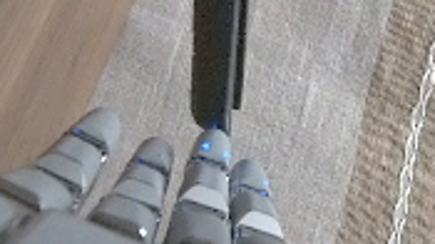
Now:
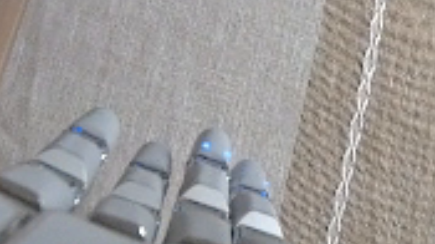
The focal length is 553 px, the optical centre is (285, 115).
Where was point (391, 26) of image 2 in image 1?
[416, 211]
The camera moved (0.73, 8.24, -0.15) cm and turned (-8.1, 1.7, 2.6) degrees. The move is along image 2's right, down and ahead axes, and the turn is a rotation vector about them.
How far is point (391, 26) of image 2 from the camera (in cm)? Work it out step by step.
In image 1: (416, 211)
Lens distortion: small, but non-square pixels can throw off triangulation
Depth: about 52.9 cm
